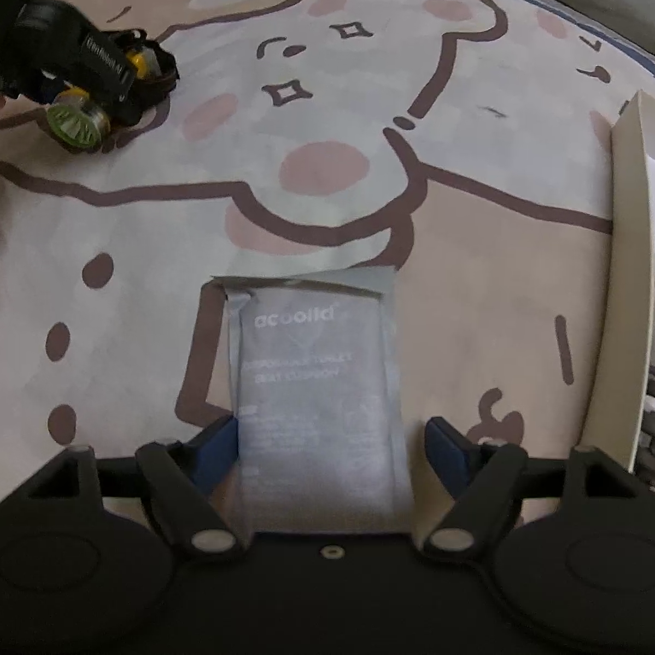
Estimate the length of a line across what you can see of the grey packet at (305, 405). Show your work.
Actual span ~ 6.9 cm
Endpoints: (233, 411), (399, 399)
Span in the image = sqrt((399 - 233)**2 + (411 - 399)**2) = 166 px
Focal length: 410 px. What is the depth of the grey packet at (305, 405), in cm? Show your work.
Depth = focal length * actual span / span in the image = 410 * 6.9 / 166 = 17.0 cm
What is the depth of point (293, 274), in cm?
18.9
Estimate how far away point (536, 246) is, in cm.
20.5
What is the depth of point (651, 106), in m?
0.204
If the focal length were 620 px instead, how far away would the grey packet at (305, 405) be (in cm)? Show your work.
Depth = focal length * actual span / span in the image = 620 * 6.9 / 166 = 25.8 cm
